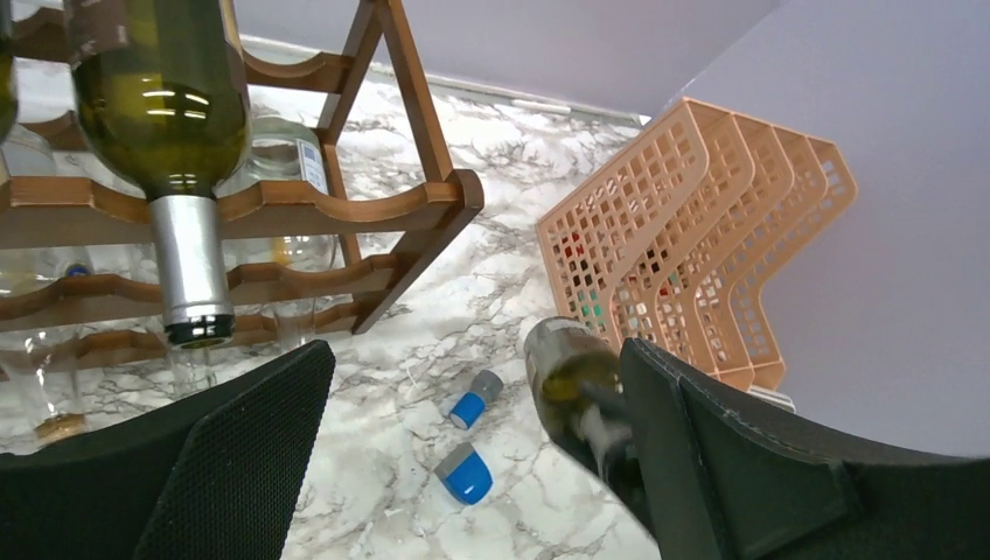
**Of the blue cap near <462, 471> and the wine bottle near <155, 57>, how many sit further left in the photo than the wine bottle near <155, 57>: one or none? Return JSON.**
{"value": "none"}

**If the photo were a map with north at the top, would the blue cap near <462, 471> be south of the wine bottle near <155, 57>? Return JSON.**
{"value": "yes"}

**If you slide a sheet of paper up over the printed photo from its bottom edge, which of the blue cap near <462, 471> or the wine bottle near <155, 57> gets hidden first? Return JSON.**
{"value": "the blue cap"}

